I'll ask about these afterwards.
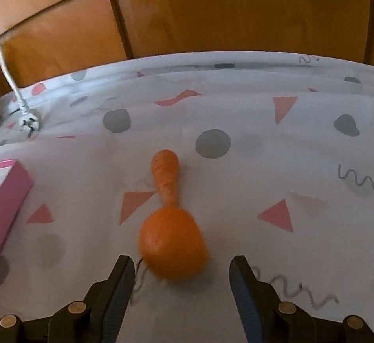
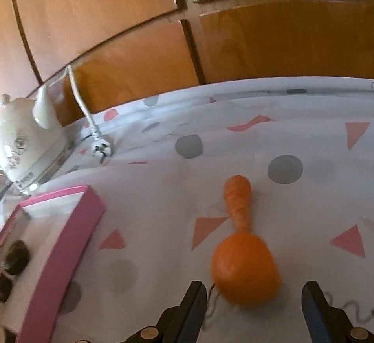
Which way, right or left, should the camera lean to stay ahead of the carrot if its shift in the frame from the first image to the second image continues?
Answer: right
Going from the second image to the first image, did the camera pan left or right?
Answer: right
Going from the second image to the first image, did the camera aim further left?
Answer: no
